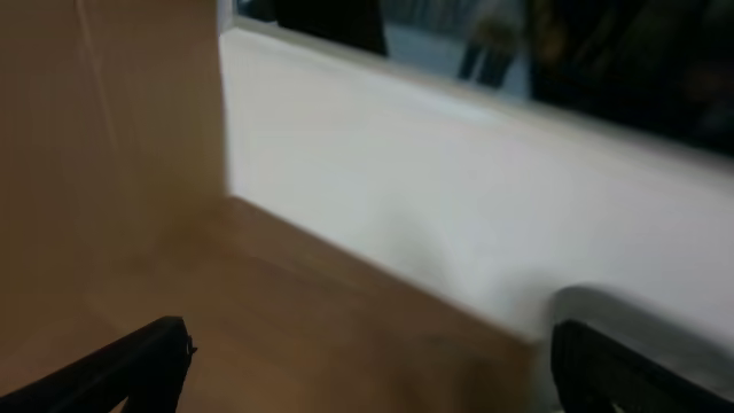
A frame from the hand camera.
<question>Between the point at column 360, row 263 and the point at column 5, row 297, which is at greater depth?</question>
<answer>point at column 360, row 263</answer>
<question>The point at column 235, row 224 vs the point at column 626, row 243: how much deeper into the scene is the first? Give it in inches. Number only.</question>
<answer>11.5</answer>
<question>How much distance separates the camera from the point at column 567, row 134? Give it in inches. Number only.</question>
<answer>18.9</answer>
